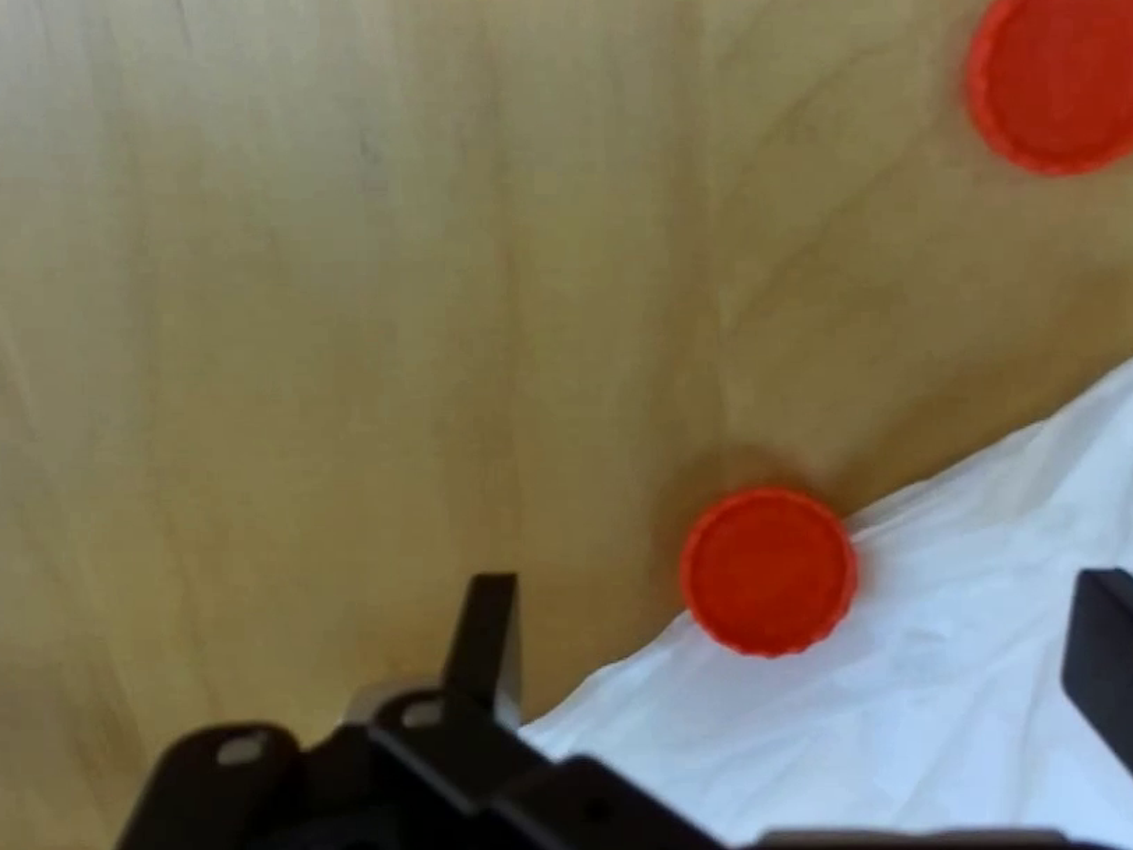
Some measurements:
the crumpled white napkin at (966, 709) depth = 20.6 centimeters
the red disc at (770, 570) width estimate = 3.2 centimeters
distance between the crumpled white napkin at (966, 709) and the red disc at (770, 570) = 5.5 centimeters
